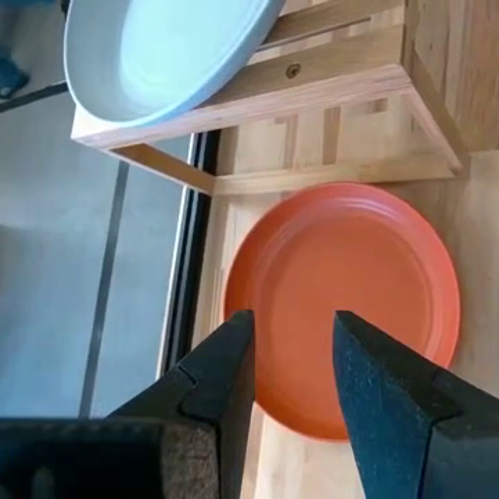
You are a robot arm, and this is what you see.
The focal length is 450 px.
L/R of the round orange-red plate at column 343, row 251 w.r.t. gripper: right
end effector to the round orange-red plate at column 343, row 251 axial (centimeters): 25
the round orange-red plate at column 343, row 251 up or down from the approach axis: down
